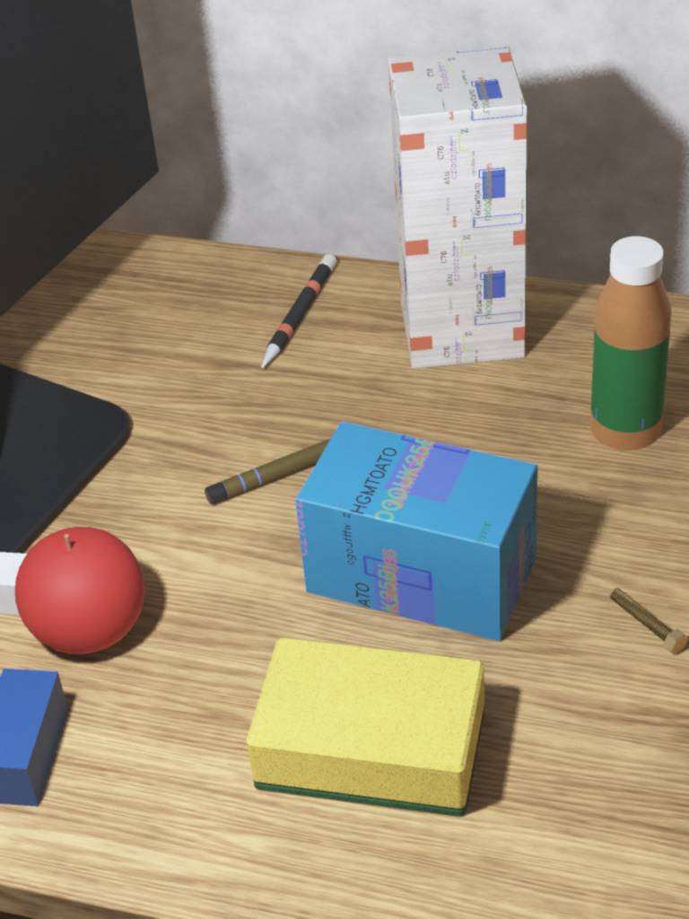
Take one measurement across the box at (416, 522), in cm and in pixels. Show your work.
Real size ~ 10.1 cm
Edge pixels: (394, 614), (437, 442)
Size in the image = sqrt((437 - 394)**2 + (614 - 442)**2) = 177 px
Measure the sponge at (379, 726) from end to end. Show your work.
Real size ~ 11.6 cm
Edge pixels: (256, 710), (478, 739)
Size in the image = sqrt((478 - 256)**2 + (739 - 710)**2) = 224 px
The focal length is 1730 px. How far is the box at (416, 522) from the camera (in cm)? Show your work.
Depth = focal length * real size / size in the image = 1730 * 10.1 / 177 = 98.7 cm
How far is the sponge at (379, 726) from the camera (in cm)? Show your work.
Depth = focal length * real size / size in the image = 1730 * 11.6 / 224 = 89.6 cm
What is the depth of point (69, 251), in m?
1.132
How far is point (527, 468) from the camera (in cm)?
95.8
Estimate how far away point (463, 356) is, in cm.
114.2
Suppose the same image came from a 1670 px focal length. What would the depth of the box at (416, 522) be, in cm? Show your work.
Depth = focal length * real size / size in the image = 1670 * 10.1 / 177 = 95.3 cm
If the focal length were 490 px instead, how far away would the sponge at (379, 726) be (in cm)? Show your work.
Depth = focal length * real size / size in the image = 490 * 11.6 / 224 = 25.4 cm
